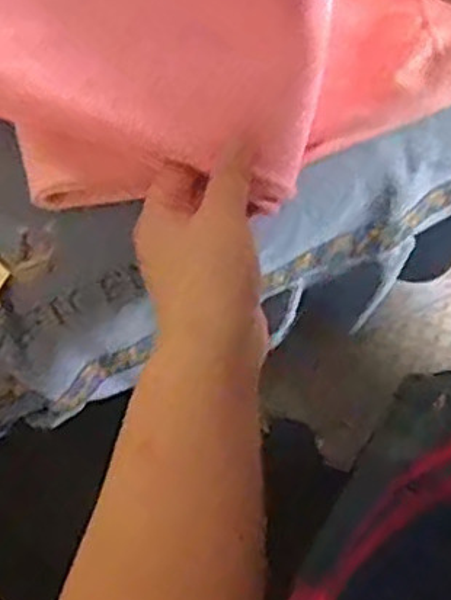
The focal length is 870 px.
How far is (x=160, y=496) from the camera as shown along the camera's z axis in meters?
0.34

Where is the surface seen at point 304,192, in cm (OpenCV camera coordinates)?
(4.5, -6.1, 48.6)

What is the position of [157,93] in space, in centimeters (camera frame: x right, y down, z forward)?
(-3.5, -10.6, 43.5)

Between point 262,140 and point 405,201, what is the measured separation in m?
0.13

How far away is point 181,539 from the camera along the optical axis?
336 millimetres

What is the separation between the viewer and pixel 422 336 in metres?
0.87

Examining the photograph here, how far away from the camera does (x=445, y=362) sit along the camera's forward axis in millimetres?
869

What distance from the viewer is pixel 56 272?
477mm

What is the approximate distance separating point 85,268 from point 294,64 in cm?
16.2

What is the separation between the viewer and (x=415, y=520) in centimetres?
26.8

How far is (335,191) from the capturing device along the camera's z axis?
494 mm

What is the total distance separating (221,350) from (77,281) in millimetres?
129

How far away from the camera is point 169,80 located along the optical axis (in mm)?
435

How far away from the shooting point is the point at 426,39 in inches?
17.60

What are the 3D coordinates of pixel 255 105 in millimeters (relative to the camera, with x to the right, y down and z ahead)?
(15, -100, 434)
